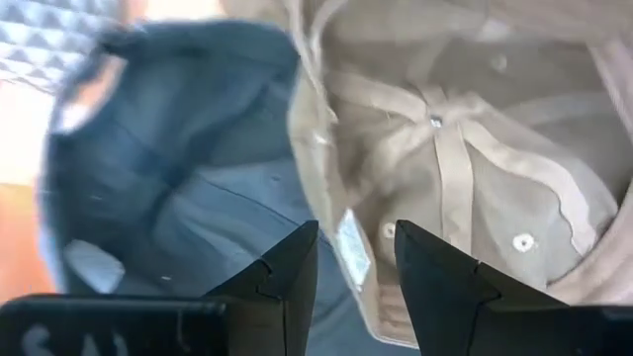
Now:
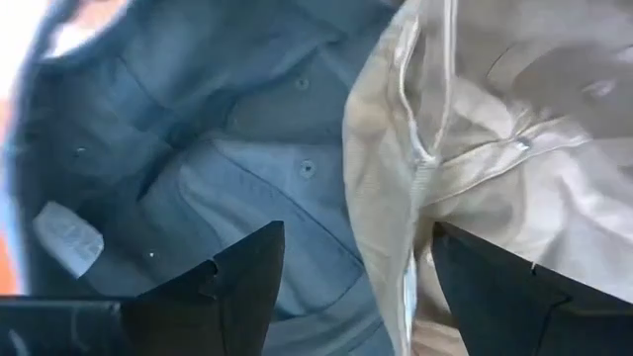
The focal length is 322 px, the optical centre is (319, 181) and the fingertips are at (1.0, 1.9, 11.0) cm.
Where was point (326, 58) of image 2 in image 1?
[275, 90]
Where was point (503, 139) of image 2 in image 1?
[417, 120]
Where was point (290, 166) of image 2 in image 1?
[261, 181]
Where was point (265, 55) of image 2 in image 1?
[226, 97]
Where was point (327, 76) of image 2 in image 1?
[277, 102]
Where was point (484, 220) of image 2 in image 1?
[413, 188]
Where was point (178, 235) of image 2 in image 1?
[182, 256]
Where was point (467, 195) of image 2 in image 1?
[397, 171]
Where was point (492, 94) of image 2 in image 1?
[403, 88]
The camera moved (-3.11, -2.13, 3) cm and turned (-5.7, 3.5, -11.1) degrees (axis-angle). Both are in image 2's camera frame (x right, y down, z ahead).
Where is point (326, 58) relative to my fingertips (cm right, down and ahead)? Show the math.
In image 1: (275, 90)
Lens distortion: small
Corrected for the turn = (275, 90) rotated by (5.7, -3.5, 11.1) degrees = (275, 44)
Disparity in x = 275 - 326 = -51 px
Pixels from centre = 275 - 319 = -44 px
Depth = (focal length * move right - pixels from centre * move ahead) / disparity = (322 * (-3.11) - (-44) * 3) / (-51) = (-1001.42 - (-132)) / (-51) = -869.42 / (-51) = 17.0 cm
Right of the camera = (x - centre x) * depth / focal length = (326 - 319) * 17.0 / 322 = 0.4 cm
Down from the camera = (y - centre y) * depth / focal length = (58 - 181) * 17.0 / 322 = -6.5 cm
From the fingertips = (right, down, depth) - fingertips = (0.4, -6.5, 17.0) - (1.0, 1.9, 11.0) = (-0.6, -8.4, 6.0) cm
Between the fingers? no
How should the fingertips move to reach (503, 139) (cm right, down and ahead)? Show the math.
In image 1: (417, 120)
Lens distortion: small
Corrected for the turn = (417, 120) rotated by (5.7, -3.5, 11.1) degrees = (411, 106)
Disparity in x = 411 - 503 = -92 px
Pixels from centre = 411 - 319 = 92 px
Depth = (focal length * move right - pixels from centre * move ahead) / disparity = (322 * (-3.11) - 92 * 3) / (-92) = (-1001.42 - 276) / (-92) = -1277.42 / (-92) = 13.9 cm
Right of the camera ≈ 8.1 cm
Down from the camera ≈ -1.8 cm
From the fingertips = (right, down, depth) - fingertips = (8.1, -1.8, 13.9) - (1.0, 1.9, 11.0) = (7.1, -3.7, 2.9) cm
Between the fingers? no
